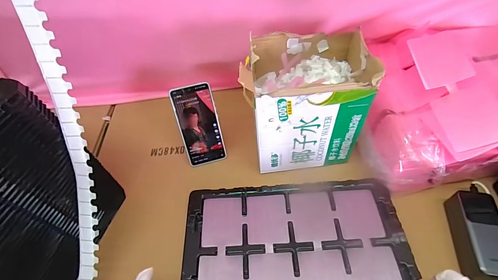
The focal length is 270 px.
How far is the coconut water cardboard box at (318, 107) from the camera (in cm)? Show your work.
Opposite edges: (238, 76), (384, 75)
Real span across the view ≈ 26.9 cm
Span in pixels = sqrt((384 - 238)^2 + (76 - 75)^2) = 146 px
Distance from the camera = focal length * real span / span in pixels = 270 * 26.9 / 146 = 49.7 cm
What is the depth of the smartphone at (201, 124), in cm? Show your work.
Opposite edges: (188, 85), (208, 163)
Real span across the view ≈ 16.0 cm
Span in pixels = sqrt((208 - 188)^2 + (163 - 85)^2) = 81 px
Distance from the camera = focal length * real span / span in pixels = 270 * 16.0 / 81 = 53.3 cm
